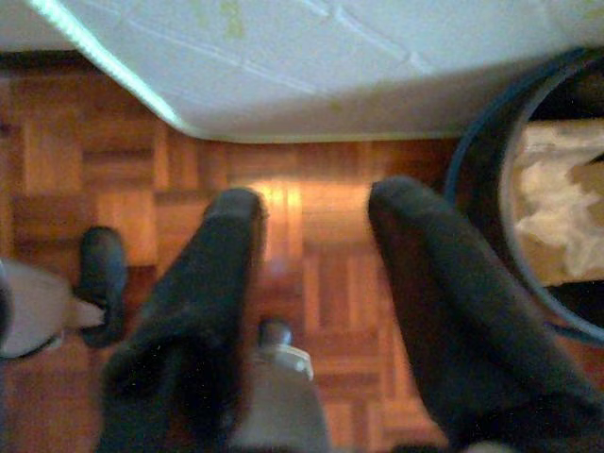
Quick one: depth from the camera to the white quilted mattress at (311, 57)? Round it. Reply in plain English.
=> Looks like 36 centimetres.
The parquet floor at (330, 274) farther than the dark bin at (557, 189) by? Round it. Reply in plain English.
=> I'd say 14 centimetres.
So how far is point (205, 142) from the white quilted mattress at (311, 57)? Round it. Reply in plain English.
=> I get 33 centimetres.
